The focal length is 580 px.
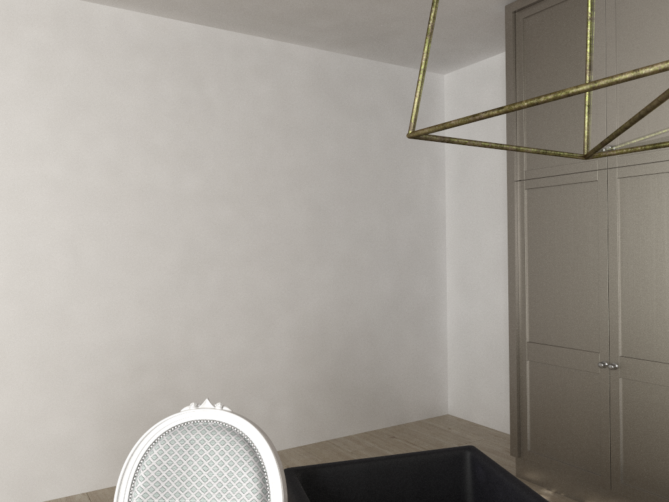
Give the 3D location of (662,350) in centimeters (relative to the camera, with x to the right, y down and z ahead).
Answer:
(130, 39, 229)

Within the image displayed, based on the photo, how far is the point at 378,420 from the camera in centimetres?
373

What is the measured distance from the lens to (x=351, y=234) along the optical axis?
363 cm

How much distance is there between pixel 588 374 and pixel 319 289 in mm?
1568

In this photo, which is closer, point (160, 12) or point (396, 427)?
point (160, 12)

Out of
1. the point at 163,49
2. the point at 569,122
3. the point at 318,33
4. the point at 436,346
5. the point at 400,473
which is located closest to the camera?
the point at 400,473

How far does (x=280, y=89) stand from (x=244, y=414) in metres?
1.87

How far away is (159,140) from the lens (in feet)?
9.83

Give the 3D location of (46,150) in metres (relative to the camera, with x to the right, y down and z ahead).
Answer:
(-1.35, -0.47, 2.71)

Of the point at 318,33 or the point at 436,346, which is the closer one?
the point at 318,33

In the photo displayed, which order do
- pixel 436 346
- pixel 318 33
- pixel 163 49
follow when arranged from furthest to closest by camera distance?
1. pixel 436 346
2. pixel 318 33
3. pixel 163 49

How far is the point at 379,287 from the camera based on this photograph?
3.74 metres

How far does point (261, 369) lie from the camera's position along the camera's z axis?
3291 mm

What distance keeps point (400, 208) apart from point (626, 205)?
162cm

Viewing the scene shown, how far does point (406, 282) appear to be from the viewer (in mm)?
3862

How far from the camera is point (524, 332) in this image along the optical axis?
2.85 metres

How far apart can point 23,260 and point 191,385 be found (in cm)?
104

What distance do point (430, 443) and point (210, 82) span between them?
2421mm

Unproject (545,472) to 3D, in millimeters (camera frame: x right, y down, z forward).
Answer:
(1013, 1060, 2778)

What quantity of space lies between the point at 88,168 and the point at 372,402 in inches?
85.9

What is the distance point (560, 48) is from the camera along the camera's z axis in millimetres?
2673

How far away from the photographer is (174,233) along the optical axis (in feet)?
9.95
